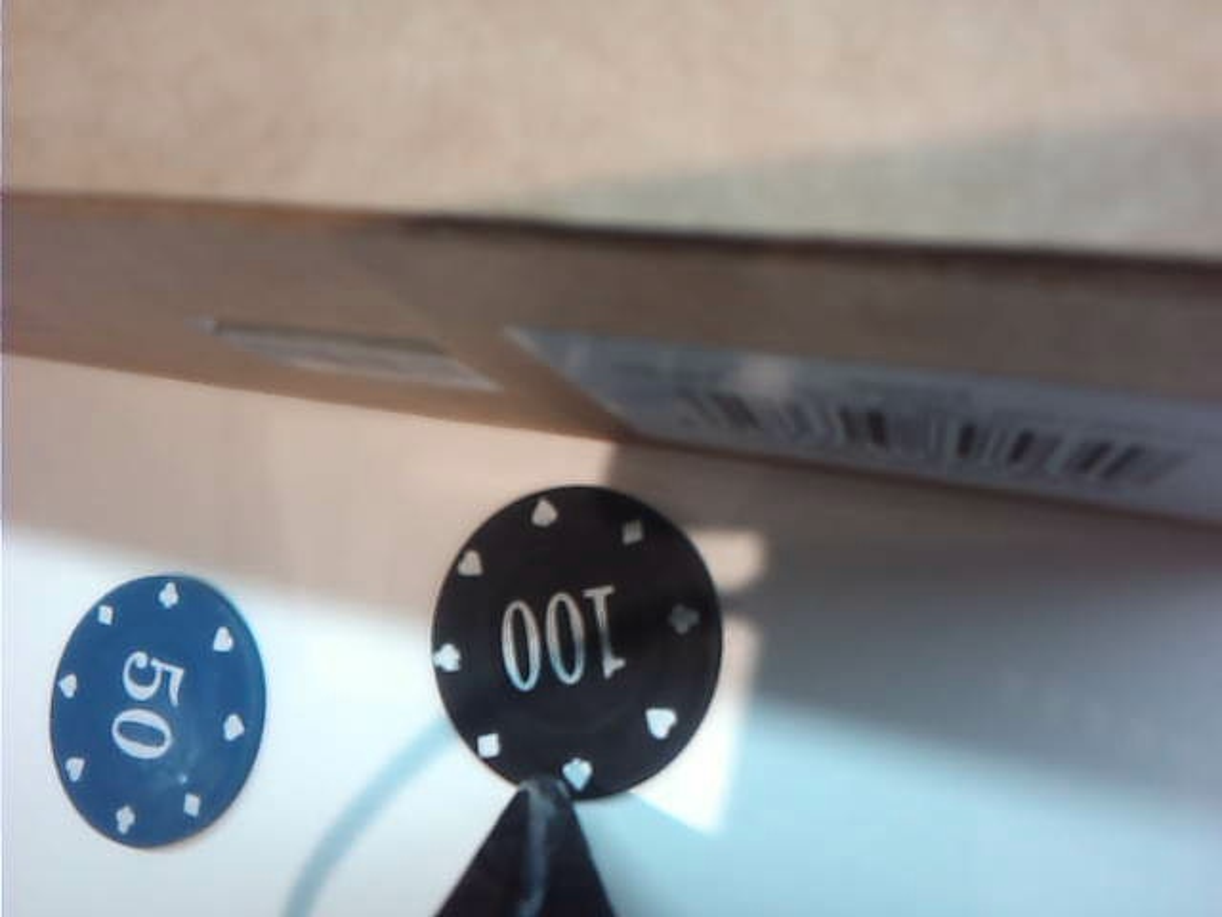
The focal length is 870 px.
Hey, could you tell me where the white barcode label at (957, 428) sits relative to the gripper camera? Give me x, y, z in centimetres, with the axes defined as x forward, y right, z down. (6.8, 2.6, -0.2)
